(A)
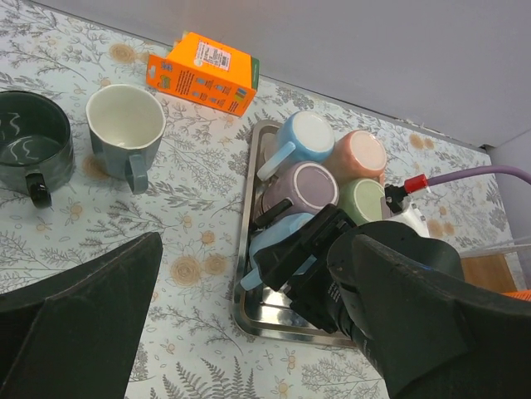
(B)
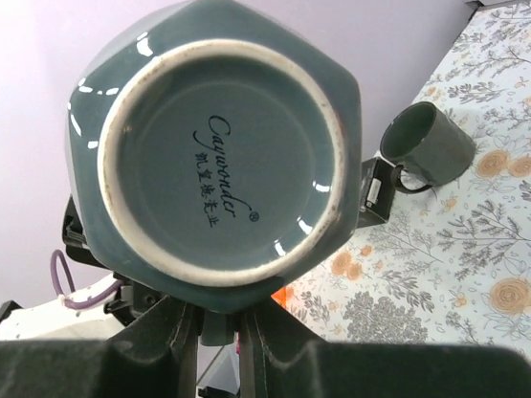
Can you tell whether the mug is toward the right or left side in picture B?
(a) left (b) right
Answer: (b)
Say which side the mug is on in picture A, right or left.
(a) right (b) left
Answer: (b)
